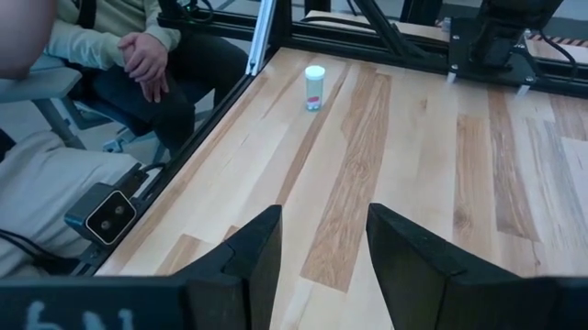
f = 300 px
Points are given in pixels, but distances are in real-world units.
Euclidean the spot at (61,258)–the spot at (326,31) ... 0.614 m
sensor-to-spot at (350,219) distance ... 0.322 m
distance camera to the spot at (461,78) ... 0.492 m
